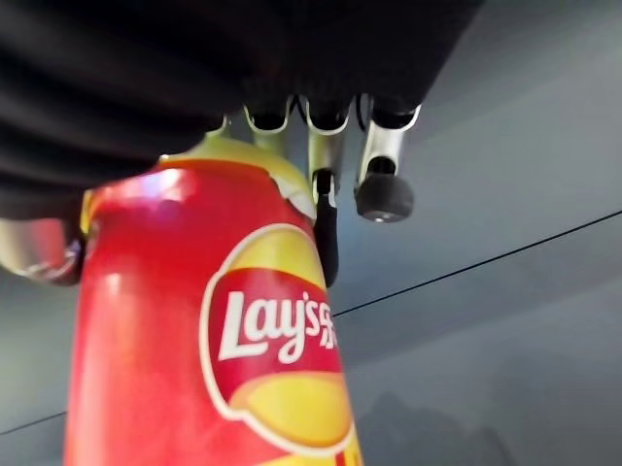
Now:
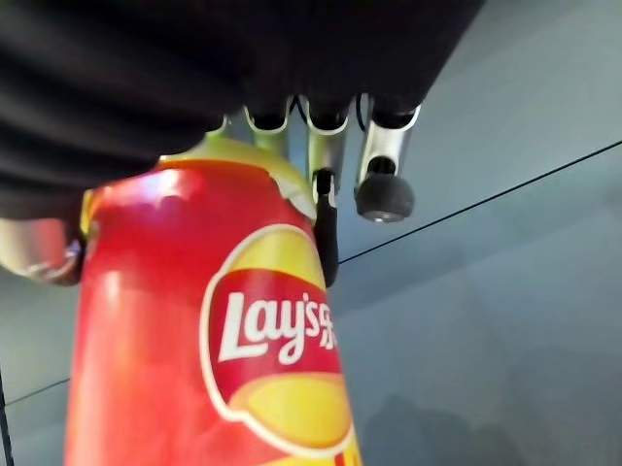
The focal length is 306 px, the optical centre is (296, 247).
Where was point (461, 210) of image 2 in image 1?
[487, 260]
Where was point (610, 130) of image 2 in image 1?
out of view
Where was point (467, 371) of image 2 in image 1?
[493, 441]
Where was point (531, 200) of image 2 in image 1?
[564, 254]
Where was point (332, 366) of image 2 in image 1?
on the gripper
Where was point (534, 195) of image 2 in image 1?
[568, 249]
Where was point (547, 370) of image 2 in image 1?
[581, 444]
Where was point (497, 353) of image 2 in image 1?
[526, 423]
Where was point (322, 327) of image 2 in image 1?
on the gripper
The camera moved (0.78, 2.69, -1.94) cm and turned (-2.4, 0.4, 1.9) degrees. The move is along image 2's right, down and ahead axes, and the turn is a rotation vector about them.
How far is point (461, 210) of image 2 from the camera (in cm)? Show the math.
Match in image 1: (487, 260)
Lens distortion: small
Corrected for the turn = (487, 260) rotated by (2.4, -0.4, -1.9) degrees = (484, 241)
Shift in y = 241 - 210 = 31 px
Pixels from centre = 241 - 247 = -6 px
Depth = (focal length × move down - pixels from centre × move ahead) / shift = (306 × 2.69 - (-6) × (-1.94)) / 31 = (823.14 - 11.64) / 31 = 811.5 / 31 = 26.2 cm
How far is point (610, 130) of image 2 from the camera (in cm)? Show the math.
Match in image 1: out of view, so can't triangulate
Depth ≈ 23.4 cm
